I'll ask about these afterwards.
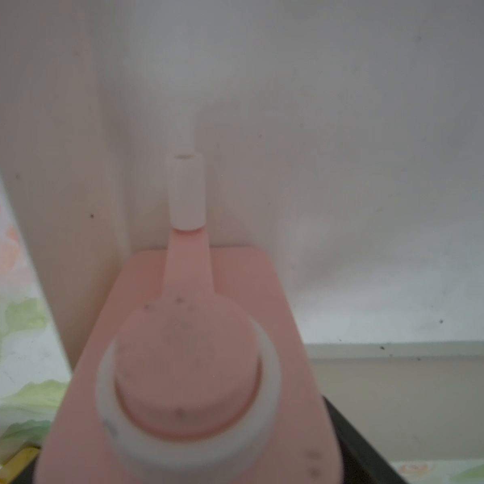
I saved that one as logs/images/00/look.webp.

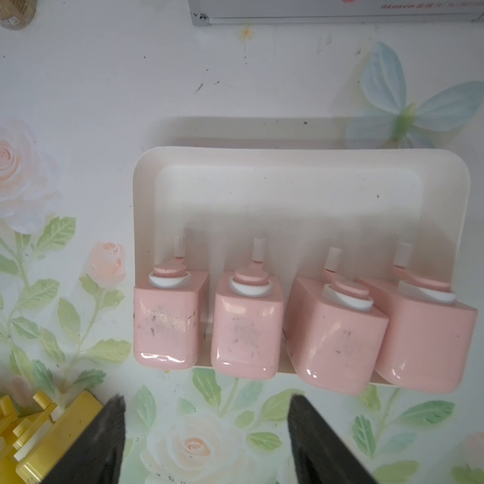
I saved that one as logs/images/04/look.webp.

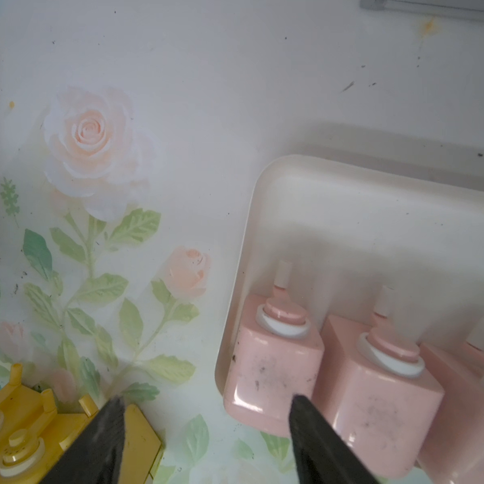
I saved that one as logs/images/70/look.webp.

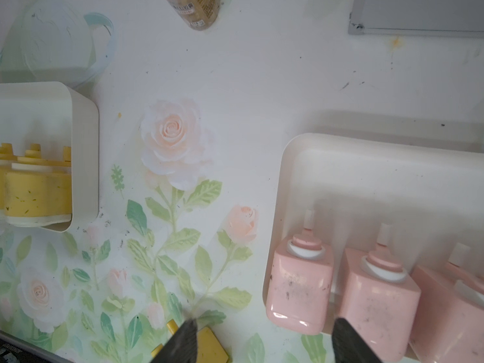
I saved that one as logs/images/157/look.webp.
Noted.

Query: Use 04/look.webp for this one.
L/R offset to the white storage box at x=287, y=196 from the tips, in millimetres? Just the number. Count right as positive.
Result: 77
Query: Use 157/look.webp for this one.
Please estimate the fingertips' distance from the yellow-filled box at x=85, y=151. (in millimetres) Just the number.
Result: 348
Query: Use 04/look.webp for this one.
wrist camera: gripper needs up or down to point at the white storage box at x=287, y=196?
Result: up
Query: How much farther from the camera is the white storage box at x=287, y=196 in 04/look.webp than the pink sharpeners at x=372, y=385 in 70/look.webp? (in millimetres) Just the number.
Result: 109
